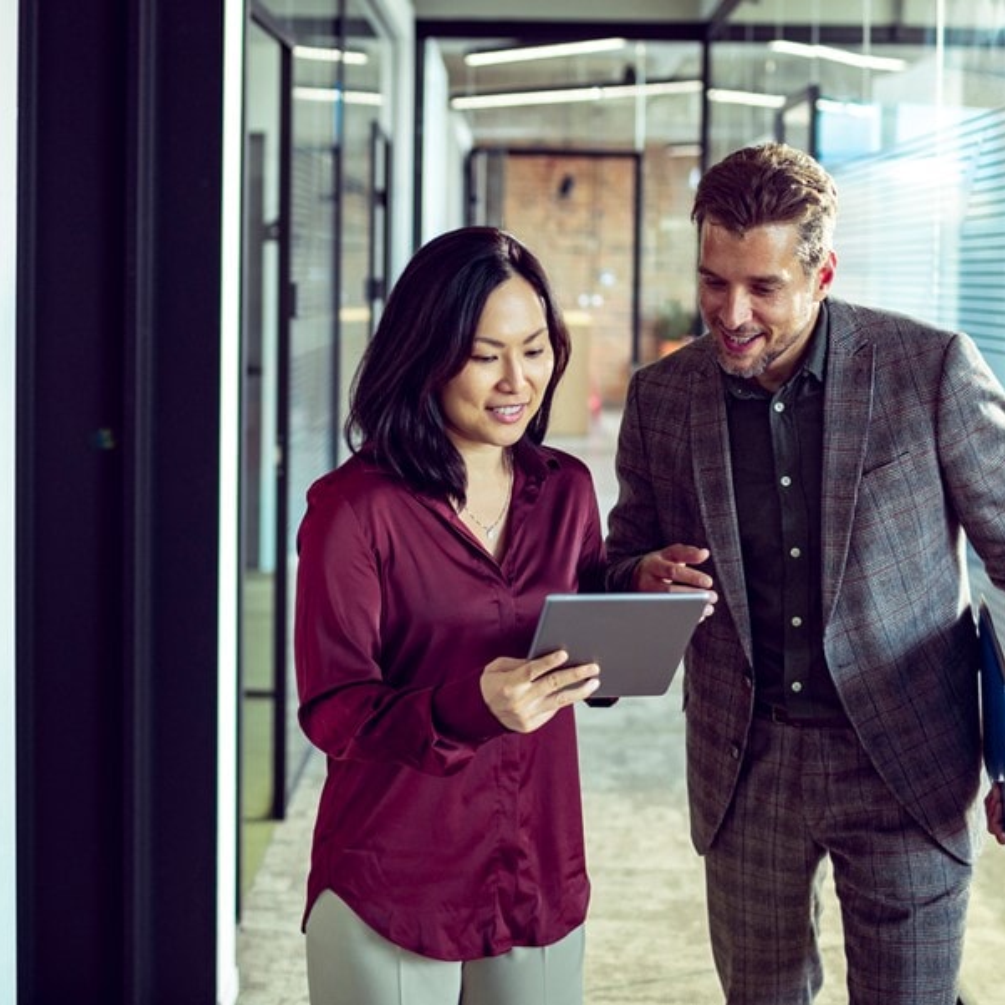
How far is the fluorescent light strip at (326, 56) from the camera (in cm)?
549.2
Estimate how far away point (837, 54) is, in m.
4.895
